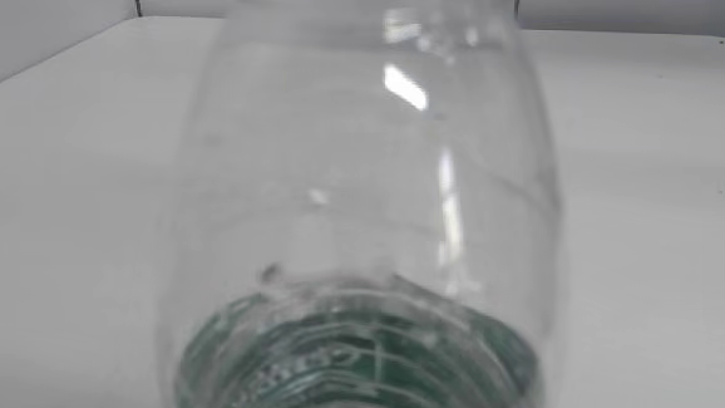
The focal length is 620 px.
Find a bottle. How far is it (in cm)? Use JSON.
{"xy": [348, 156], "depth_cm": 36.7}
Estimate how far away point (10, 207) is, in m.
0.341
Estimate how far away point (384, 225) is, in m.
0.308
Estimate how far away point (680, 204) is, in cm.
32.1
